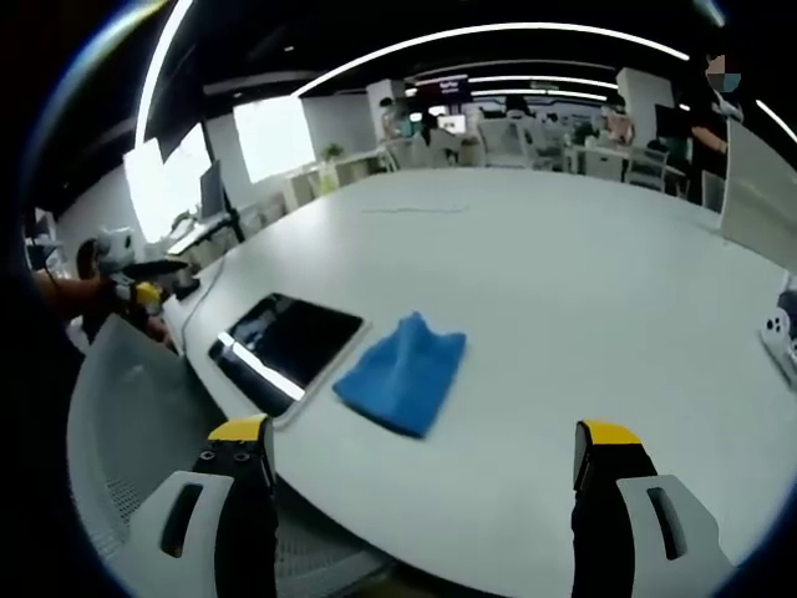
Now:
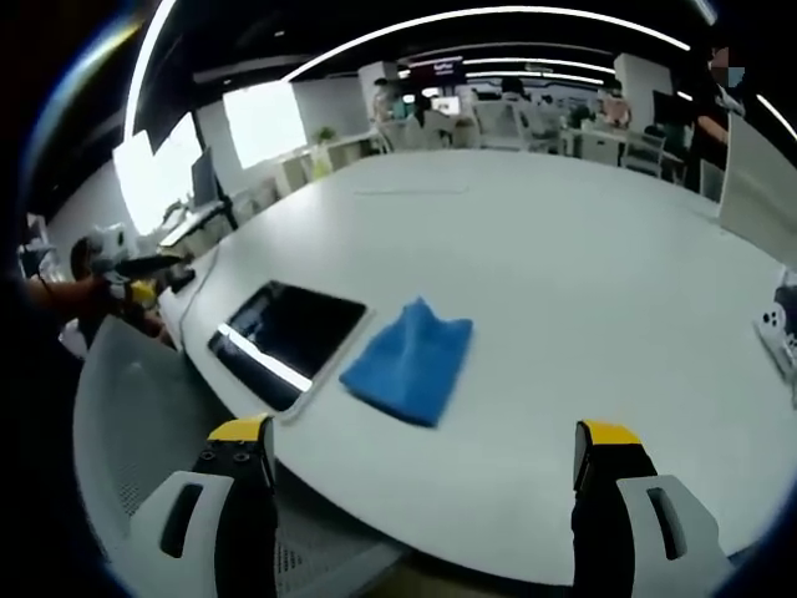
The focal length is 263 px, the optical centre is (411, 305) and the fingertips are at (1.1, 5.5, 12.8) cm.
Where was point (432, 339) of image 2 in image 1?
[425, 352]
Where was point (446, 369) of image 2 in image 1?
[439, 381]
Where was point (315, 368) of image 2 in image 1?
[309, 378]
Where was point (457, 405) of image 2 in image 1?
[449, 417]
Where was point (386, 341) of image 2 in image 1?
[380, 354]
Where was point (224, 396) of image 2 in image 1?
[222, 403]
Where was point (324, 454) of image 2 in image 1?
[314, 461]
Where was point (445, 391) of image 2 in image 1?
[437, 403]
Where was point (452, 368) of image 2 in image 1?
[445, 380]
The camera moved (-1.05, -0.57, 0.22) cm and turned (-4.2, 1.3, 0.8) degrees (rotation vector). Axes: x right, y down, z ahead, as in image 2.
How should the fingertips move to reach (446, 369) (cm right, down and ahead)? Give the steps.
Same point in image 1: (439, 381)
Lens distortion: small
Without the rotation = (439, 381) rotated by (4.2, -1.3, -0.8) degrees = (433, 360)
Parallax in x = 433 - 446 = -13 px
Pixels from centre = 433 - 411 = 22 px
Depth = (focal length × move right - pixels from centre × move ahead) / parallax = (263 × (-1.05) - 22 × 0.22) / (-13) = (-276.15 - 4.84) / (-13) = -280.99 / (-13) = 21.6 cm
Right of the camera ≈ 3.0 cm
Down from the camera ≈ 5.4 cm
From the fingertips = (right, down, depth) - fingertips = (3.0, 5.4, 21.6) - (1.1, 5.5, 12.8) = (1.9, -0.1, 8.8) cm
If I closed now, would that point be between the fingertips? no
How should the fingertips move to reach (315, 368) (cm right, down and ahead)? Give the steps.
Same point in image 1: (309, 378)
Lens distortion: small
Without the rotation = (309, 378) rotated by (4.2, -1.3, -0.8) degrees = (305, 360)
Parallax in x = 305 - 315 = -10 px
Pixels from centre = 305 - 411 = -106 px
Depth = (focal length × move right - pixels from centre × move ahead) / parallax = (263 × (-1.05) - (-106) × 0.22) / (-10) = (-276.15 - (-23.32)) / (-10) = -252.83 / (-10) = 25.3 cm
Right of the camera ≈ -9.8 cm
Down from the camera ≈ 6.5 cm
From the fingertips = (right, down, depth) - fingertips = (-9.8, 6.5, 25.3) - (1.1, 5.5, 12.8) = (-10.9, 1.0, 12.5) cm
If I closed now, would that point be between the fingertips? no
